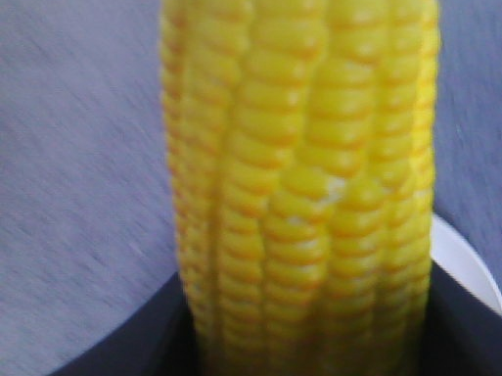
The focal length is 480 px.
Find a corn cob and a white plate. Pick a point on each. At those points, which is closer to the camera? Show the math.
Corn cob: at (298, 49), depth ~ 7.0 cm
White plate: at (453, 253), depth ~ 30.4 cm
Comparison: 7.0 < 30.4
Closer: corn cob
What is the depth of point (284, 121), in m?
0.073
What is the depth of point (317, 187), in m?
0.076
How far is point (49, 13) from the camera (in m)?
0.362
